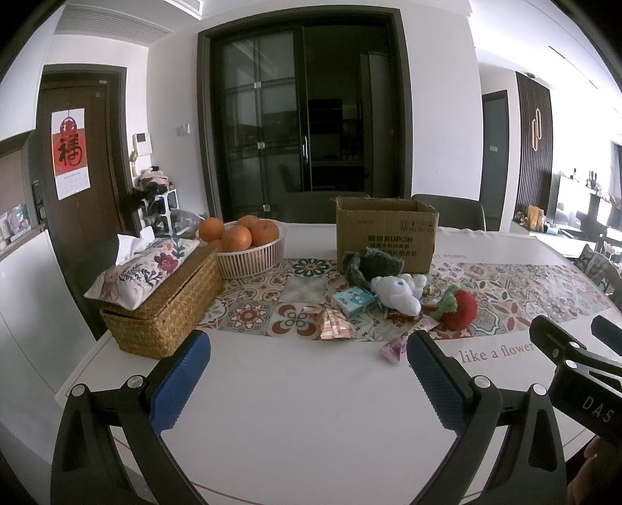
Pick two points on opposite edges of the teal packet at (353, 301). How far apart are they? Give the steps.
Actual size ≈ 5.5 cm
Opposite edges: (345, 289), (361, 313)
Size in the image = √((361 − 345)² + (313 − 289)²) = 29 px
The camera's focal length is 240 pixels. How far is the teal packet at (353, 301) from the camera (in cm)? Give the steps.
Depth = focal length × actual size ÷ size in the image = 240 × 5.5 ÷ 29 = 45.5 cm
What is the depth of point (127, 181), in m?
1.456
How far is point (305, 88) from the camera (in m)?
1.409
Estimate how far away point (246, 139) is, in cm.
165.8
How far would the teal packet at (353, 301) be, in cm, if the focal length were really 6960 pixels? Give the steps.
Depth = focal length × actual size ÷ size in the image = 6960 × 5.5 ÷ 29 = 1320.0 cm
